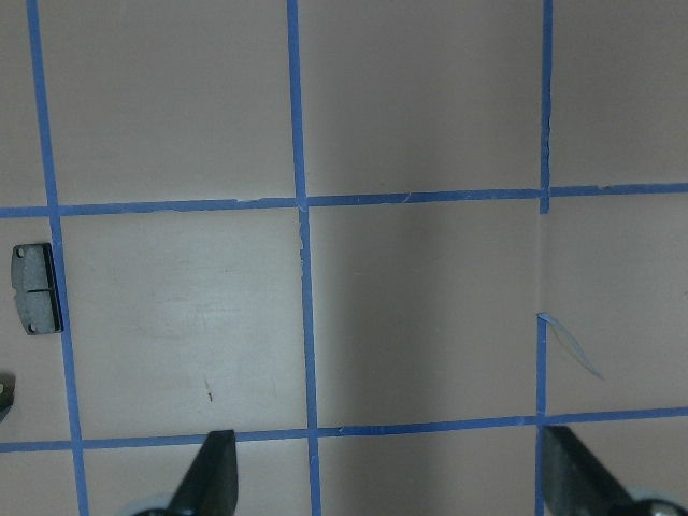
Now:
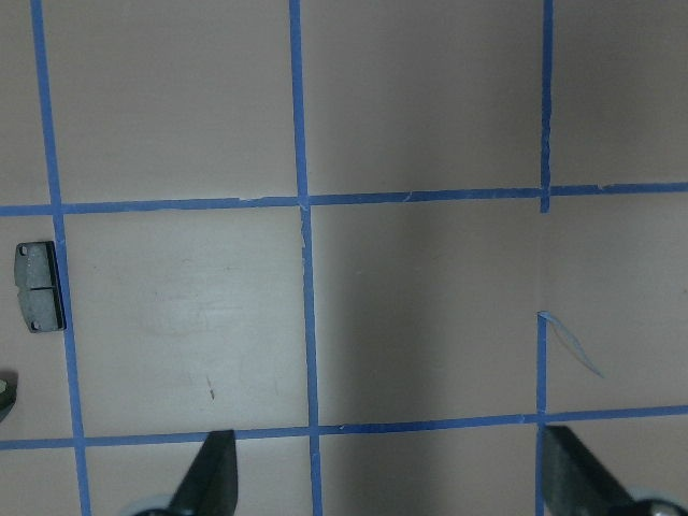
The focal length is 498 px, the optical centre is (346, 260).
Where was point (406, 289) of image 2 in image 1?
[405, 291]
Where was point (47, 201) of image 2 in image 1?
[44, 203]
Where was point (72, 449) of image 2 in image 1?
[70, 452]
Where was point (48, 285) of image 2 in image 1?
[45, 287]
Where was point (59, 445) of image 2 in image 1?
[57, 447]
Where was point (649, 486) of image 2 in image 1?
[650, 487]
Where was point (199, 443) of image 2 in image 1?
[198, 445]
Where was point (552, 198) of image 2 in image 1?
[551, 199]
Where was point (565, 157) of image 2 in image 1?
[565, 158]
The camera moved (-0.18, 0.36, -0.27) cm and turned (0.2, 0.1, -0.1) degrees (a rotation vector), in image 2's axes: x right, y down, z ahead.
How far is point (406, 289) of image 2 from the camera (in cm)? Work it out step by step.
Match in image 1: (405, 291)
Lens distortion: small
With the camera's turn undone = (405, 291) rotated by (-0.2, -0.1, 0.1) degrees = (404, 293)
Parallax in y = 293 - 289 = 4 px, too small to triangulate
Depth ≈ 50.5 cm
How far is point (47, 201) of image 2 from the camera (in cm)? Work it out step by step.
Match in image 1: (44, 203)
Lens distortion: small
With the camera's turn undone = (44, 203) rotated by (-0.2, -0.1, 0.1) degrees = (43, 204)
Parallax in x = 43 - 47 = -4 px, too small to triangulate
Depth ≈ 48.0 cm
